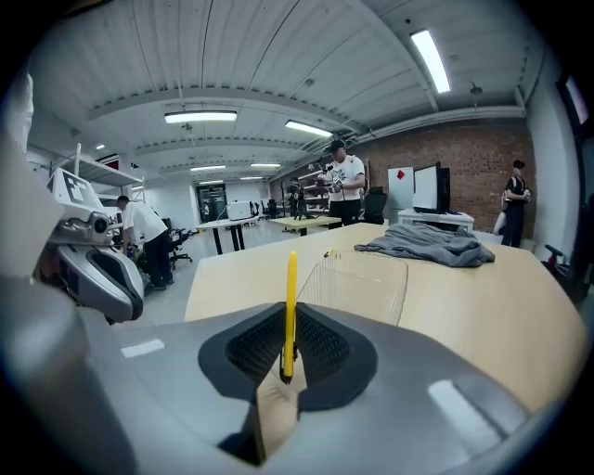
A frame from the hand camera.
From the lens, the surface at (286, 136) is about 375.0 cm away.
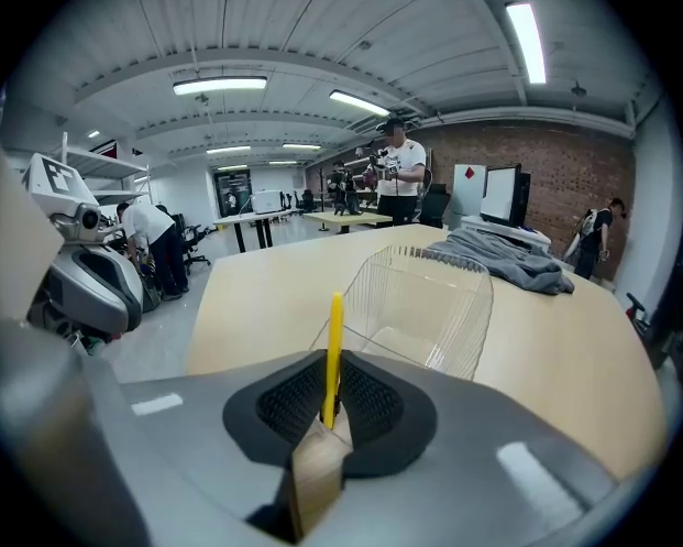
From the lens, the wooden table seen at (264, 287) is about 32.3 cm away.
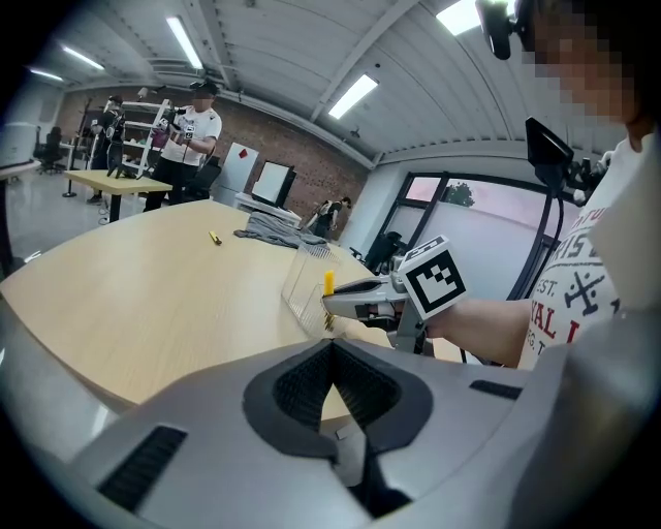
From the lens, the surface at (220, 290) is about 24.6 cm away.
